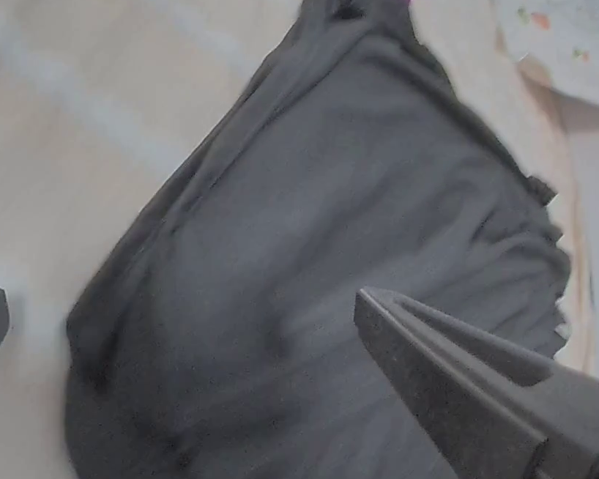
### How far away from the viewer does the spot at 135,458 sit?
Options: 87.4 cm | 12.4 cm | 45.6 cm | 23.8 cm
12.4 cm

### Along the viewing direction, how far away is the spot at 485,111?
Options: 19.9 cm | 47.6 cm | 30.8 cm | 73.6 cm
47.6 cm

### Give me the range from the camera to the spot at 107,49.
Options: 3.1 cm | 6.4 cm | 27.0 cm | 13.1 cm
13.1 cm

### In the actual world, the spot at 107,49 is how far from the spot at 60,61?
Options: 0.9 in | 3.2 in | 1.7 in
0.9 in

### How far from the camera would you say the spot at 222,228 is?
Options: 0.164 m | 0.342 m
0.164 m

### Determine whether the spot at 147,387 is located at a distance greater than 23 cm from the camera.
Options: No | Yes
No

